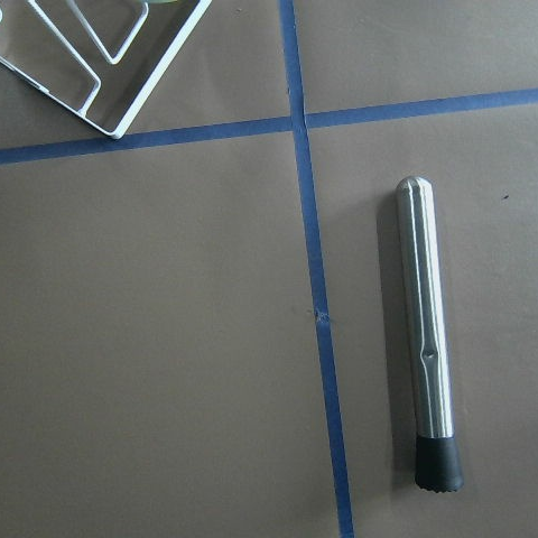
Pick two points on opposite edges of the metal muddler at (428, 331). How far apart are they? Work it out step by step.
Physical size ≈ 20.8 cm
Opposite edges: (419, 178), (439, 491)
Apparent size = √((439 - 419)² + (491 - 178)²) = 314 px
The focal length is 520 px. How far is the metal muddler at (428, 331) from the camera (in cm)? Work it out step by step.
Distance from the camera = focal length × physical size / apparent size = 520 × 20.8 / 314 = 34.4 cm
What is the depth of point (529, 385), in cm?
36.5
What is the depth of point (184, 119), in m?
0.350
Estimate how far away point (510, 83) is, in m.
0.357
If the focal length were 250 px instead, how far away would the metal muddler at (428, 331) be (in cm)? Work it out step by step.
Distance from the camera = focal length × physical size / apparent size = 250 × 20.8 / 314 = 16.6 cm
